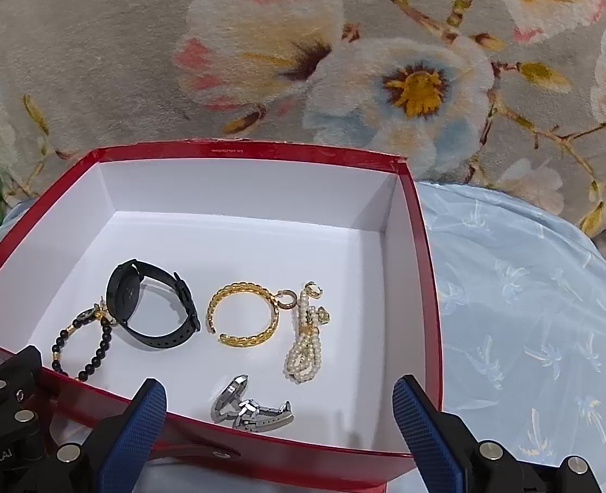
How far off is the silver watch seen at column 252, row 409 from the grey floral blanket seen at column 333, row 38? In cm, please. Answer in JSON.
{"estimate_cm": 33.8}
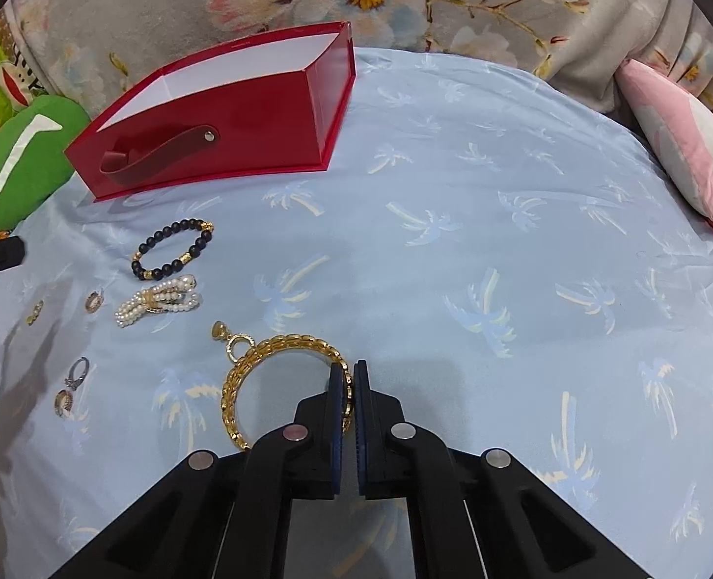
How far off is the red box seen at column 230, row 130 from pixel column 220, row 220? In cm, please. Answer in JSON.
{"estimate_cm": 8.1}
